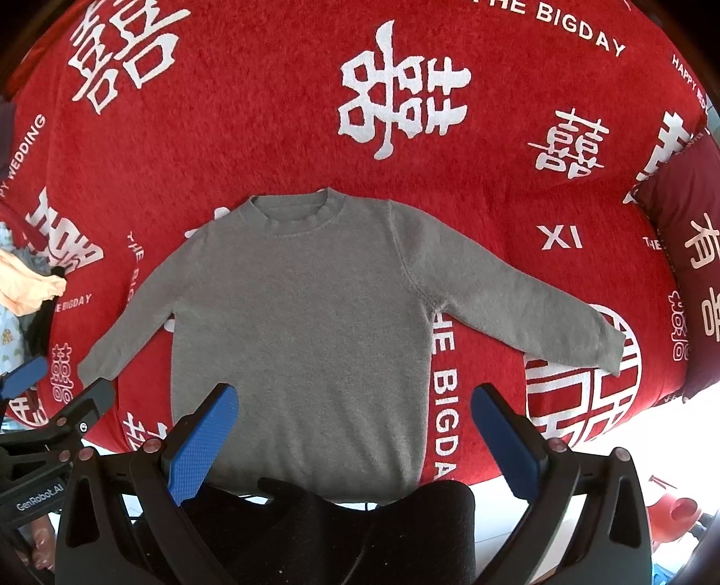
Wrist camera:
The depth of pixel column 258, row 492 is 13.3 inches.
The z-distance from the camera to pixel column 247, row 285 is 15.8 inches.
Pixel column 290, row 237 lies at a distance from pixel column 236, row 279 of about 4.2 inches.
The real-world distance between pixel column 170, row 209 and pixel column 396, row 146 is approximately 16.0 inches.
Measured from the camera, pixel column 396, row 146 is 13.7 inches away.
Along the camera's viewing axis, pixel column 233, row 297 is 15.6 inches out.
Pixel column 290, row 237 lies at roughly 16.4 inches from the camera.
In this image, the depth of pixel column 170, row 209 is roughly 16.1 inches.
